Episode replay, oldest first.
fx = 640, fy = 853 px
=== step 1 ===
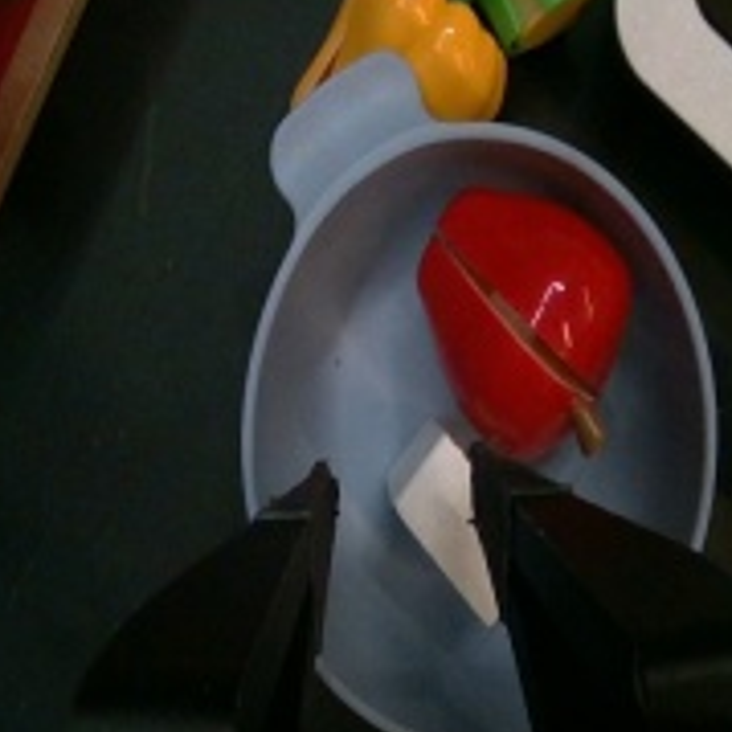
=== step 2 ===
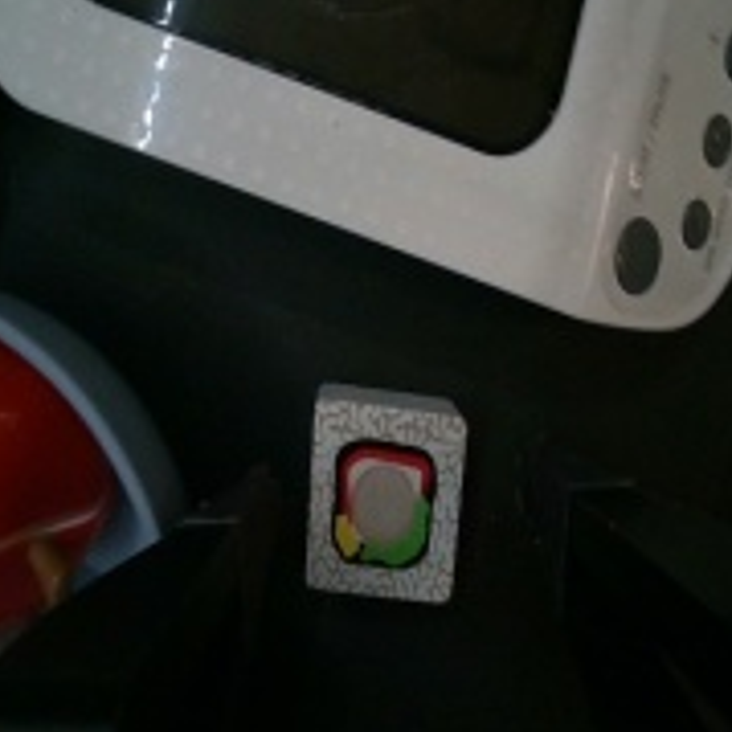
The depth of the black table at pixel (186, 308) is 17.2 cm.
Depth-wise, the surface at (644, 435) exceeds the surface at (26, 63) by 3.3 cm.
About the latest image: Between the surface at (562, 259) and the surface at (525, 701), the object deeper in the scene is the surface at (525, 701).
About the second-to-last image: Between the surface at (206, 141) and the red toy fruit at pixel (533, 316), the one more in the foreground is the red toy fruit at pixel (533, 316).
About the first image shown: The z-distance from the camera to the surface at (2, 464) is 21.2 cm.
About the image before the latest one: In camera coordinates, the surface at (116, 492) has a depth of 21.1 cm.
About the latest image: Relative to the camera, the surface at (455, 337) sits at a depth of 16.9 cm.
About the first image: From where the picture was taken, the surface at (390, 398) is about 19.5 cm away.
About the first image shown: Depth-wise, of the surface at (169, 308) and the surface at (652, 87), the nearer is the surface at (652, 87).
